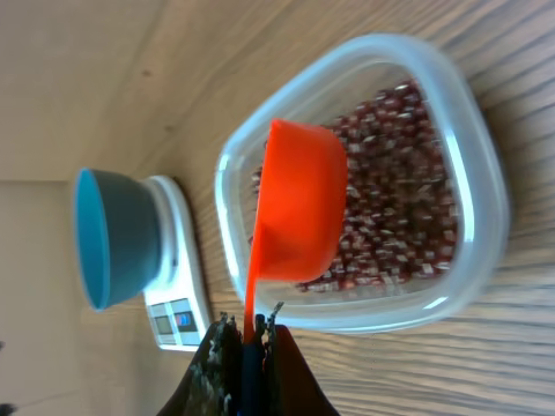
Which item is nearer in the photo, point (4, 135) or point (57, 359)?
point (4, 135)

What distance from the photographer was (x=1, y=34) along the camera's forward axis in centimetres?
46.6

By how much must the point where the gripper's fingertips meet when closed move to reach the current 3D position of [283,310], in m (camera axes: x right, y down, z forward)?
(0.008, 0.022, 0.113)

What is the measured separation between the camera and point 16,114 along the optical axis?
66.0 centimetres

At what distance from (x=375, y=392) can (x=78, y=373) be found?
1112 millimetres

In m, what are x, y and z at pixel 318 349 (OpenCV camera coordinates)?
(0.031, 0.107, 0.285)

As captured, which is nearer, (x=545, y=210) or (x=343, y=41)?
(x=545, y=210)

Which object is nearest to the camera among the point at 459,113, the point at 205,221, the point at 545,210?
the point at 459,113

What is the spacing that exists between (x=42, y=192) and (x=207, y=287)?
872 mm

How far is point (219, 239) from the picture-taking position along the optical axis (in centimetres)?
39.2

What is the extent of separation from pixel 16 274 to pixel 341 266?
1092mm

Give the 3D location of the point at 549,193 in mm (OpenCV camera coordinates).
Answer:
(117, -6, 165)

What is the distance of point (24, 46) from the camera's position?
19.49 inches

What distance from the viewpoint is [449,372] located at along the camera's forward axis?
0.21m

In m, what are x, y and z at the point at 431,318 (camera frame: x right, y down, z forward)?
(0.055, 0.039, 0.135)

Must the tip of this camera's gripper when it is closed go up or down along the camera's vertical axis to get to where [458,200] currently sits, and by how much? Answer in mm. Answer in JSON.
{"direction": "up", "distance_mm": 37}

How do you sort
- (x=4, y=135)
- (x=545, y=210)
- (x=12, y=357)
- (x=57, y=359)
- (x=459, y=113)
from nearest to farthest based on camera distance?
(x=459, y=113) < (x=545, y=210) < (x=4, y=135) < (x=12, y=357) < (x=57, y=359)

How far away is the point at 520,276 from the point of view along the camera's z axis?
0.18 metres

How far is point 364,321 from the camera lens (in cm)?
15.8

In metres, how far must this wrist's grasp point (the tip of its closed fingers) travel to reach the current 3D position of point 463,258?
0.07

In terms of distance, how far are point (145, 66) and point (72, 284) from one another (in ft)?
2.66

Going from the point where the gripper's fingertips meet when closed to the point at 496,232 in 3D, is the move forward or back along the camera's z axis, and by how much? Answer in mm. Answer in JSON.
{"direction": "forward", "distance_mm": 24}

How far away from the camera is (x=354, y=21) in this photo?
0.24 m

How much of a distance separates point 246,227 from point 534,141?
6.19 inches

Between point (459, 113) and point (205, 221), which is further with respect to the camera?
point (205, 221)

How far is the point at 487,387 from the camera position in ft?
0.63

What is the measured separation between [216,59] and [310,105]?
223 millimetres
